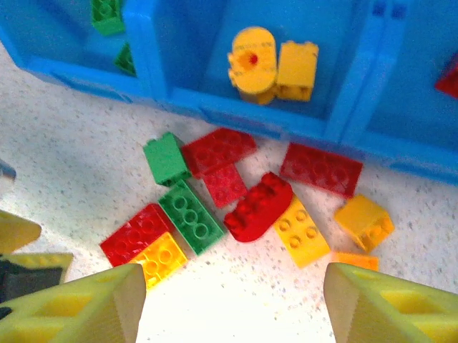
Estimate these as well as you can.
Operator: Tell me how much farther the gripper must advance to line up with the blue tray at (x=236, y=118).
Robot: 15.9 cm
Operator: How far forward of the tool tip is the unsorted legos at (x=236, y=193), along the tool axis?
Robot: 14.8 cm
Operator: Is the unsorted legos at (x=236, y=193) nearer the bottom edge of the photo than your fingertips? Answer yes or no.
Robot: no
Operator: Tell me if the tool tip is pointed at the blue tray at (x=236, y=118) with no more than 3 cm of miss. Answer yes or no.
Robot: yes
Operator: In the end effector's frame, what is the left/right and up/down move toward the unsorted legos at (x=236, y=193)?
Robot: right by 0.4 cm, down by 5.3 cm
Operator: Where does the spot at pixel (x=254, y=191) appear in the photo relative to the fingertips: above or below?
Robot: above
